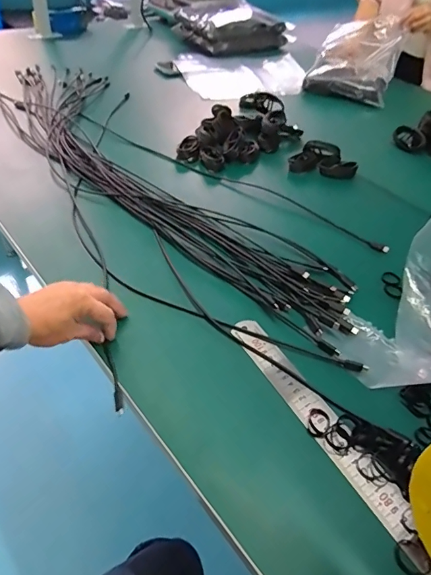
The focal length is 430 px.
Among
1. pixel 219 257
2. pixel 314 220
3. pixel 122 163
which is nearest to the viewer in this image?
pixel 219 257

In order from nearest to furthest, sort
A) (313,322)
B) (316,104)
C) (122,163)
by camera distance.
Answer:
1. (313,322)
2. (122,163)
3. (316,104)

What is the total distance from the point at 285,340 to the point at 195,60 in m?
1.11

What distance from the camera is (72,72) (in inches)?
43.66

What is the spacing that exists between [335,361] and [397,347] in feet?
0.27

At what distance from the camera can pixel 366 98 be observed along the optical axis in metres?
1.15

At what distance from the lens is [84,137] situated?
85.9 cm

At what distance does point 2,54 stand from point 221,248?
1163mm

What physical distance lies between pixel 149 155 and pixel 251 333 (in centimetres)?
49.0

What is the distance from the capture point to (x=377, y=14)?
4.313 ft

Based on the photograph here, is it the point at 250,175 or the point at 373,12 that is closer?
the point at 250,175

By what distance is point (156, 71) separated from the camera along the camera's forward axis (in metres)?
1.21

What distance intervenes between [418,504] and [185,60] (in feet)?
4.36

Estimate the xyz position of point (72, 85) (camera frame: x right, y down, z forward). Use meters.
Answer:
(-0.353, -0.499, 1.055)

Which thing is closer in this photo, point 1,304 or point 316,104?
point 1,304

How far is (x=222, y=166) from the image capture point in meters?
0.81

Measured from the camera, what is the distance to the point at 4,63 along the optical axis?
51.11 inches

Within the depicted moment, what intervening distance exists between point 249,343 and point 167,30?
1.43 metres

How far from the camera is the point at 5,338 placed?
0.40m

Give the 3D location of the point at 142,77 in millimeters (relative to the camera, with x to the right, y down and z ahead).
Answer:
(-197, -568, 1156)

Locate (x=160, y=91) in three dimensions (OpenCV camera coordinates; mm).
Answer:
(-141, -503, 1095)

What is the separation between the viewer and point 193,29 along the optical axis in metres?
1.37

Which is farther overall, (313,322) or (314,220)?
(314,220)
